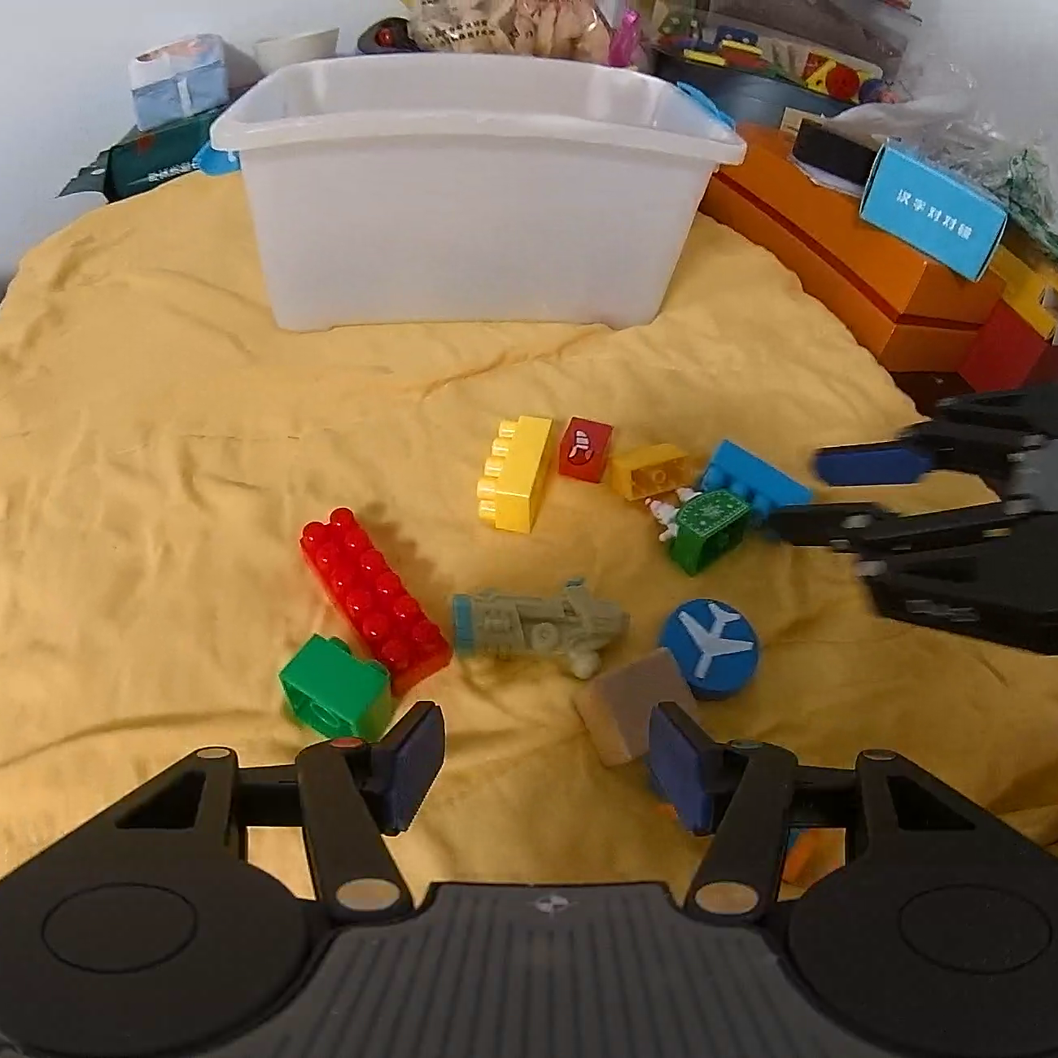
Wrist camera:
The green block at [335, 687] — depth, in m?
0.178 m
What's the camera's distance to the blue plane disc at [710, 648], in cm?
22.1 cm
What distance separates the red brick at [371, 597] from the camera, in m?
0.211 m
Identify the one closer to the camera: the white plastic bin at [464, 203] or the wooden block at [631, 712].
The wooden block
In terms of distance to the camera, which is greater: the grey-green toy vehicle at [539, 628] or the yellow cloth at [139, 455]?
The yellow cloth
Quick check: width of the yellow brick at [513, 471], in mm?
27 mm
